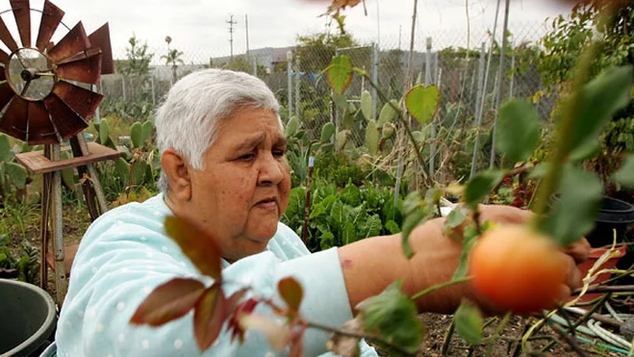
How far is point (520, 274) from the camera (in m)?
0.175
